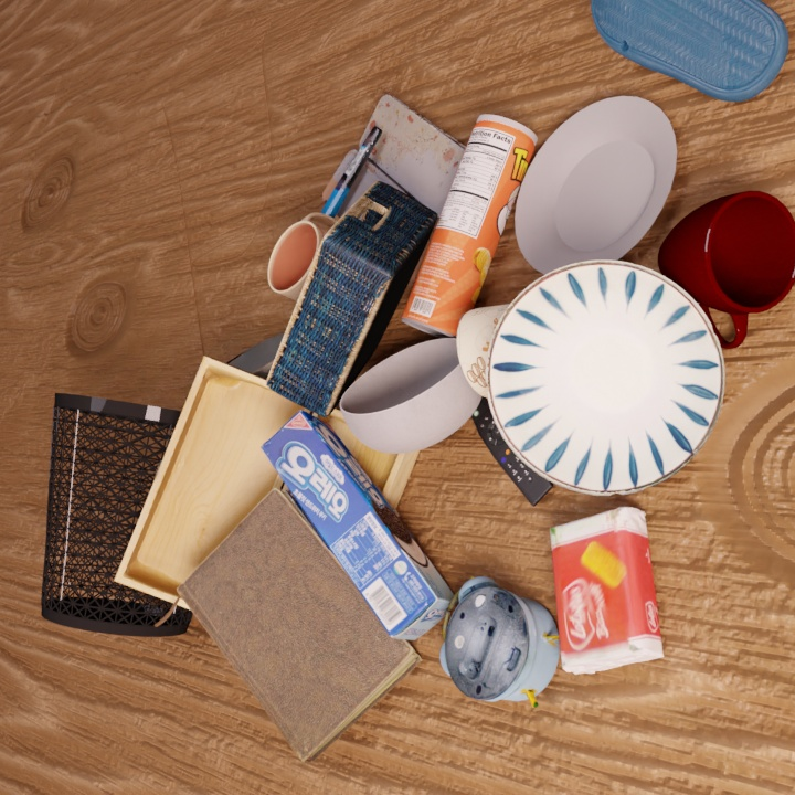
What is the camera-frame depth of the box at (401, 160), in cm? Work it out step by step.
Edges: (408, 105), (342, 212)
Real size parallel to the image plane ≈ 13.7 cm
Size in pixels = √((408 - 342)² + (212 - 105)²) = 126 px
Focal length ≈ 1010 px
Distance = focal length · real size / size in pixels = 1010 · 13.7 / 126 = 109.8 cm
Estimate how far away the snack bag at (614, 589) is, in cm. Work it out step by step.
Edges: (594, 514), (613, 669)
Real size parallel to the image plane ≈ 11.8 cm
Size in pixels = √((613 - 594)² + (669 - 514)²) = 156 px
Distance = focal length · real size / size in pixels = 1010 · 11.8 / 156 = 76.4 cm
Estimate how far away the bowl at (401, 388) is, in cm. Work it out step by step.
Edges: (349, 429), (463, 371)
Real size parallel to the image plane ≈ 11.8 cm
Size in pixels = √((463 - 349)² + (429 - 371)²) = 128 px
Distance = focal length · real size / size in pixels = 1010 · 11.8 / 128 = 93.1 cm
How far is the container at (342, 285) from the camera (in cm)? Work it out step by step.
Edges: (400, 190), (297, 405)
Real size parallel to the image plane ≈ 22.7 cm
Size in pixels = √((400 - 297)² + (405 - 190)²) = 238 px
Distance = focal length · real size / size in pixels = 1010 · 22.7 / 238 = 96.3 cm
